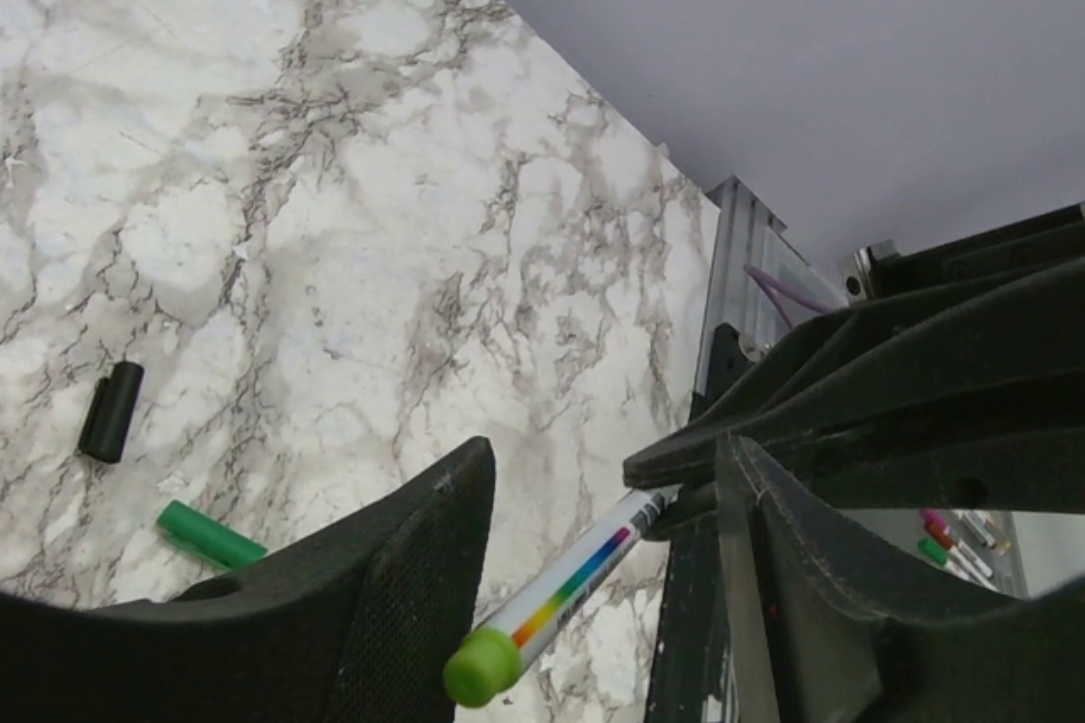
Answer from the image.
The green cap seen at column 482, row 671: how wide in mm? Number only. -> 12
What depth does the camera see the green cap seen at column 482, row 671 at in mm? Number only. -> 108
